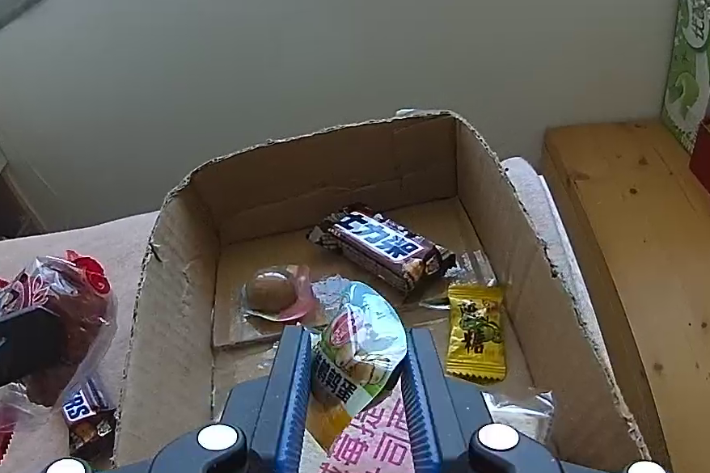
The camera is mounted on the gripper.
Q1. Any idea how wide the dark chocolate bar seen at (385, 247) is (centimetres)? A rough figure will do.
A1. 3

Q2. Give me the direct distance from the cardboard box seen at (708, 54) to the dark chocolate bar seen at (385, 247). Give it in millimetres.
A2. 605

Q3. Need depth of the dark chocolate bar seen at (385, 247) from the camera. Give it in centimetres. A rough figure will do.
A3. 25

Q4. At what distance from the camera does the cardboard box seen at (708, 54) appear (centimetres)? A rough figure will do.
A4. 53

